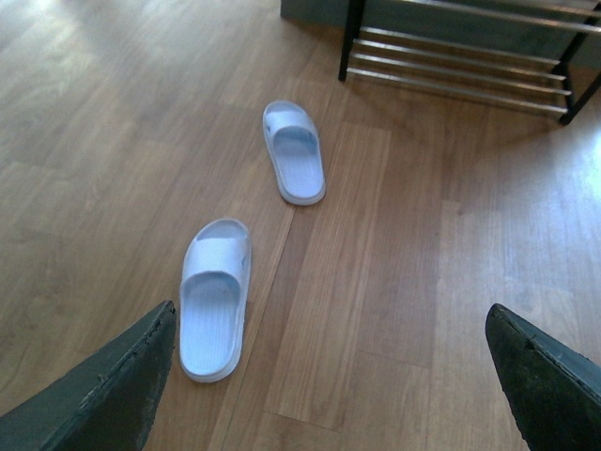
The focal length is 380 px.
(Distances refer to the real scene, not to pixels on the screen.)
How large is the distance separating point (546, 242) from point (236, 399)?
568 millimetres

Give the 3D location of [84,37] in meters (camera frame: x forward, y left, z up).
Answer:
(0.927, 0.543, 0.483)

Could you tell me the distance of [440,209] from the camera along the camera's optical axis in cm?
67.4

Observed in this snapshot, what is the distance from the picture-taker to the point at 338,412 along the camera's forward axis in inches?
19.59

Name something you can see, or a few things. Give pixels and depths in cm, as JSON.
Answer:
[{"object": "rack", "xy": [352, 38], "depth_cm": 81.1}]

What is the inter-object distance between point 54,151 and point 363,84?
2.182 feet

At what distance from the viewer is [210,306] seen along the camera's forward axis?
1.814 feet

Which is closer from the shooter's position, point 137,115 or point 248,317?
point 248,317

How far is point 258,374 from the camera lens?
0.521 meters

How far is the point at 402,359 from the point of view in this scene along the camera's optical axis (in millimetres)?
535

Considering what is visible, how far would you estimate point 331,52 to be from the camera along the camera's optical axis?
0.926 metres

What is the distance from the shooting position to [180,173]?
0.700 m

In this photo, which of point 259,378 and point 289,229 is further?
point 289,229

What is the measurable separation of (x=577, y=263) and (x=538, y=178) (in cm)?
18.7

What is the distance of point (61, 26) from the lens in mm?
948

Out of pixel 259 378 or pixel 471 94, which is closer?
pixel 259 378

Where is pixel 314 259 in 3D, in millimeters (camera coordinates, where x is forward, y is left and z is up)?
(616, -22, -49)

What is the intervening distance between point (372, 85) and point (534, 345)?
865 mm
